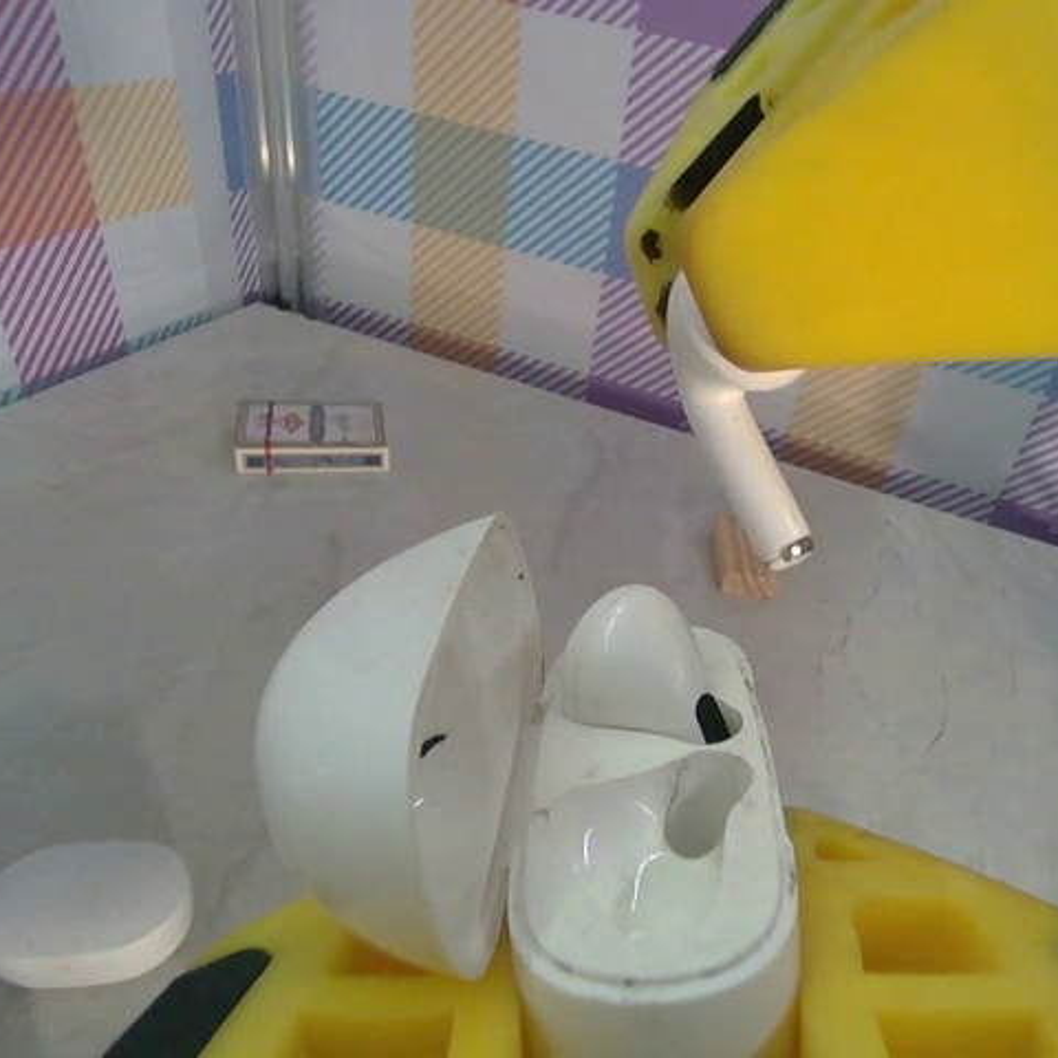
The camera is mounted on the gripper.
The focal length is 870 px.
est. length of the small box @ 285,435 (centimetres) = 8.6
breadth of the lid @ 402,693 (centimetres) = 1.9
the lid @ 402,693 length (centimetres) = 2.9
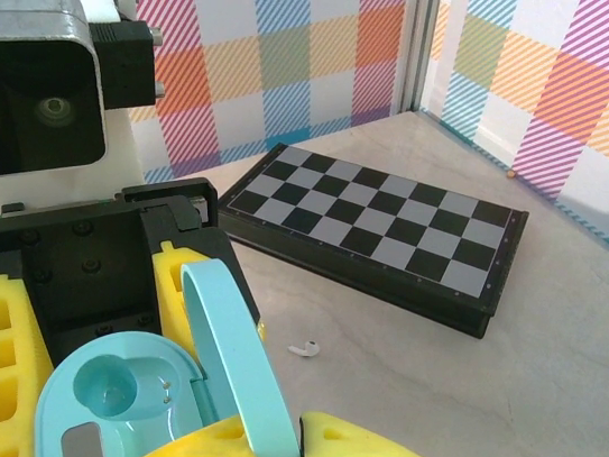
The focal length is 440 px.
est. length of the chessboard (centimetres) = 35.2
